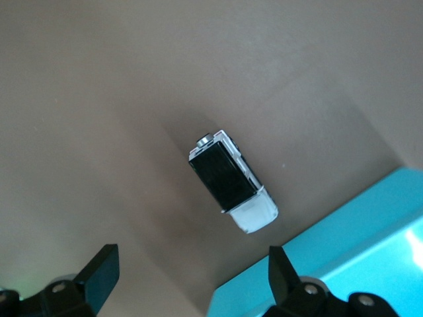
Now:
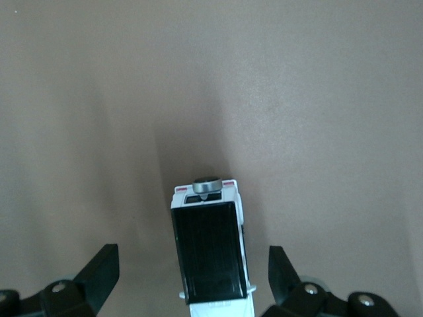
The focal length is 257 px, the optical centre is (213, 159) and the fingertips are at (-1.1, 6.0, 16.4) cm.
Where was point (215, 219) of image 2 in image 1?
[214, 155]
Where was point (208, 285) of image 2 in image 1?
[231, 195]
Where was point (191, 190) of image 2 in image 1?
[197, 148]
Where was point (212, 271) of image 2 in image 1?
[228, 186]
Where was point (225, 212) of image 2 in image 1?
[218, 148]
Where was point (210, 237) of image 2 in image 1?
[217, 167]
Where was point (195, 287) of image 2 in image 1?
[224, 200]
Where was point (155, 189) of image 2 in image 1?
[180, 159]
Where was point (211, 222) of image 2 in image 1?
[213, 158]
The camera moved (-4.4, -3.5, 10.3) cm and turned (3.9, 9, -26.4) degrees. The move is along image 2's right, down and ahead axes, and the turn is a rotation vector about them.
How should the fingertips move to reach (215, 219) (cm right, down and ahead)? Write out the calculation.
Same point in image 1: (214, 155)
Lens distortion: small
Corrected for the turn = (214, 155) rotated by (-3.9, -9, 26.4) degrees = (172, 164)
Disparity in y = 164 − 219 = -55 px
Pixels from centre = 164 − 159 = 5 px
Depth = (focal length × move down − pixels from centre × move ahead) / disparity = (257 × (-3.5) − 5 × 10.3) / (-55) = (-899.5 − 51.5) / (-55) = -951 / (-55) = 17.3 cm
Right of the camera = (x − centre x) × depth / focal length = (215 − 213) × 17.3 / 257 = 0.1 cm
Down from the camera = (y − centre y) × depth / focal length = (219 − 159) × 17.3 / 257 = 4.0 cm
From the fingertips = (right, down, depth) − fingertips = (0.1, 4.0, 17.3) − (-1.1, 6.0, 16.4) = (1.2, -2.0, 0.9) cm
Between the fingers? maybe
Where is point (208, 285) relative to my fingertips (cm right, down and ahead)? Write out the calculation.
Same point in image 1: (231, 195)
Lens distortion: small
Corrected for the turn = (231, 195) rotated by (-3.9, -9, 26.4) degrees = (170, 208)
Disparity in y = 208 − 285 = -77 px
Pixels from centre = 208 − 159 = 49 px
Depth = (focal length × move down − pixels from centre × move ahead) / disparity = (257 × (-3.5) − 49 × 10.3) / (-77) = (-899.5 − 504.7) / (-77) = -1404.2 / (-77) = 18.2 cm
Right of the camera = (x − centre x) × depth / focal length = (208 − 213) × 18.2 / 257 = -0.4 cm
Down from the camera = (y − centre y) × depth / focal length = (285 − 159) × 18.2 / 257 = 8.9 cm
From the fingertips = (right, down, depth) − fingertips = (-0.4, 8.9, 18.2) − (-1.1, 6.0, 16.4) = (0.7, 2.9, 1.8) cm
Between the fingers? no
